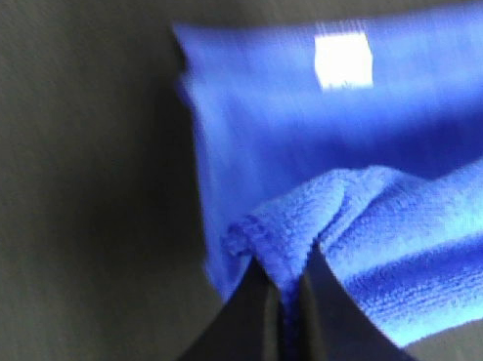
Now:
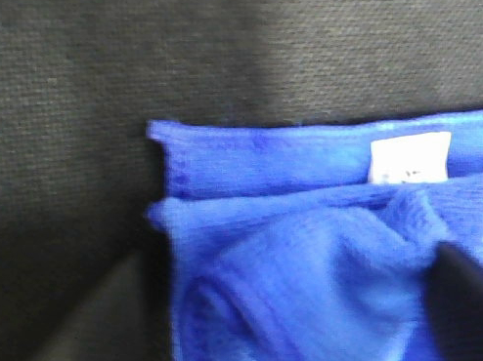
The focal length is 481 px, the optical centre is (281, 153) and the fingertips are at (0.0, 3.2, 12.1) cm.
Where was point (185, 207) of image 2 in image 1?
[205, 90]
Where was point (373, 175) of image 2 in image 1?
[316, 67]
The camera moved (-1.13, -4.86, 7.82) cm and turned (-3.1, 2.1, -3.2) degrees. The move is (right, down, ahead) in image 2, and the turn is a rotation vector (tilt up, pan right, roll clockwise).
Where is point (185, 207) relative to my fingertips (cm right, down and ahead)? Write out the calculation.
Match in image 1: (205, 90)
Lens distortion: small
Without the rotation = (205, 90) rotated by (3.1, -2.1, 3.2) degrees = (190, 58)
Disparity in y = 58 - 207 = -149 px
Pixels from centre = 58 - 153 = -95 px
Depth = (focal length * move down - pixels from centre * move ahead) / disparity = (481 * (-4.86) - (-95) * 7.82) / (-149) = (-2337.66 - (-742.9)) / (-149) = -1594.76 / (-149) = 10.7 cm
Right of the camera = (x - centre x) * depth / focal length = (185 - 281) * 10.7 / 481 = -2.1 cm
Down from the camera = (y - centre y) * depth / focal length = (207 - 153) * 10.7 / 481 = 1.2 cm
Offset = (right, down, depth) - fingertips = (-2.1, 1.2, 10.7) - (0.0, 3.2, 12.1) = (-2.1, -2.0, -1.4) cm
Between the fingers? no
